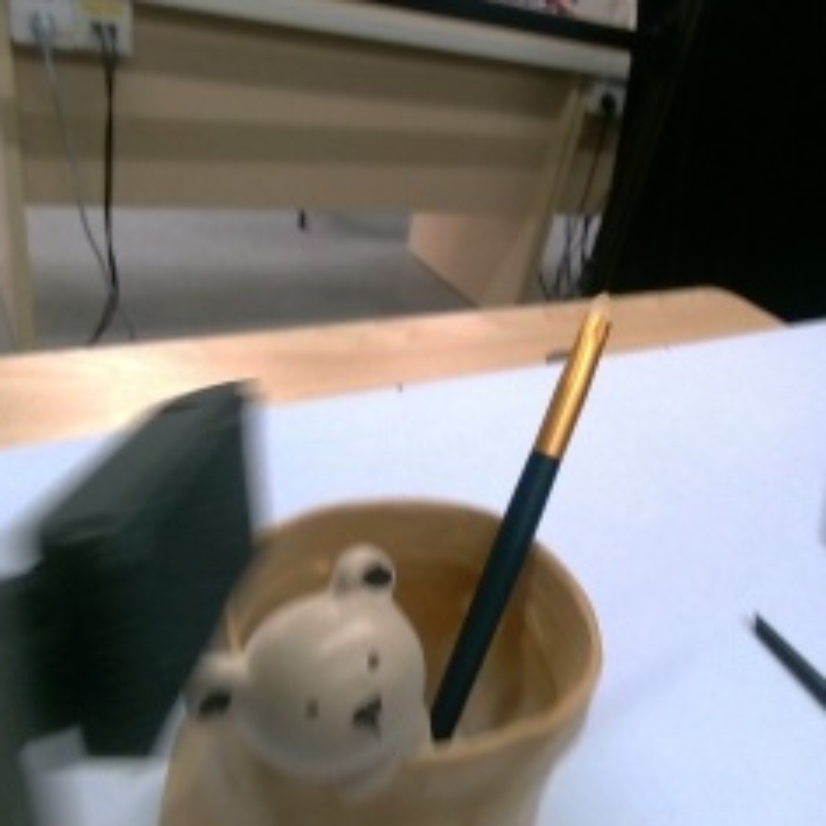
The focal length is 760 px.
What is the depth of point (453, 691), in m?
0.136
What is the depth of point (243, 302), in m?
1.888
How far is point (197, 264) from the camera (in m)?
2.009
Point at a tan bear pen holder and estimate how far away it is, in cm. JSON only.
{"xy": [463, 789], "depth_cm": 13.0}
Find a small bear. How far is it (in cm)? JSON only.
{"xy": [320, 691], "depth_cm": 10.5}
